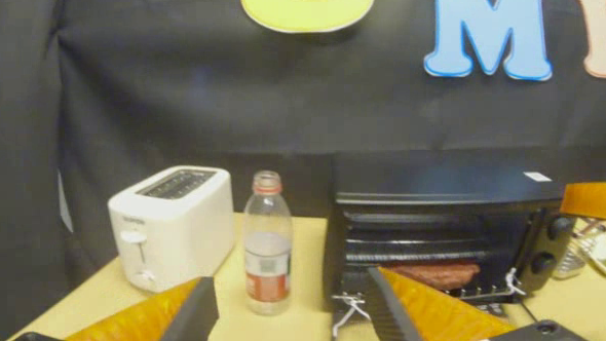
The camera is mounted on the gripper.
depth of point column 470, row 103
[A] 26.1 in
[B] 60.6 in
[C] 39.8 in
A
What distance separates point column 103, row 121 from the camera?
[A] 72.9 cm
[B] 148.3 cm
A
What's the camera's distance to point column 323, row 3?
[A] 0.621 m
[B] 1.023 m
A
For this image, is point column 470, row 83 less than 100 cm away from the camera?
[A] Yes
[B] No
A
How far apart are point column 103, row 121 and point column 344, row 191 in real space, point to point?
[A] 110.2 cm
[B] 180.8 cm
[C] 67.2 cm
C
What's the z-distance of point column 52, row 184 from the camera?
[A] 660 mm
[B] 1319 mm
A
